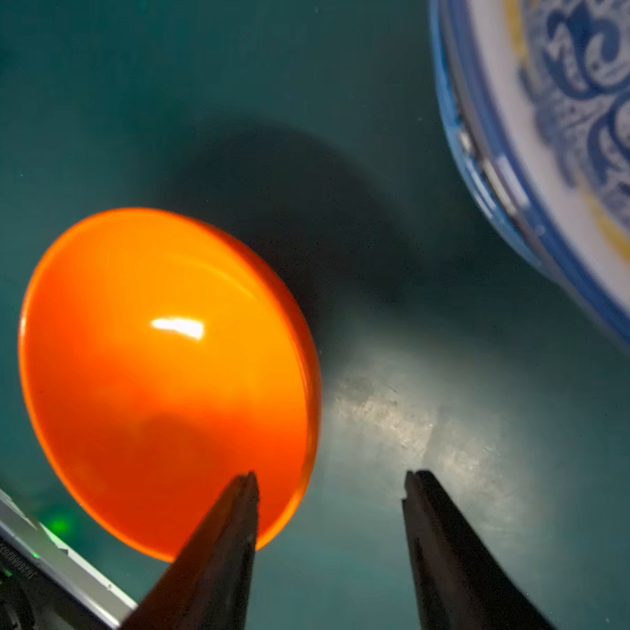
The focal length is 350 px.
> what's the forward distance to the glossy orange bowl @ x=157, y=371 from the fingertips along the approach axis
6.0 cm
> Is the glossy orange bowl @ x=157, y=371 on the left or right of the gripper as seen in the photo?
Left
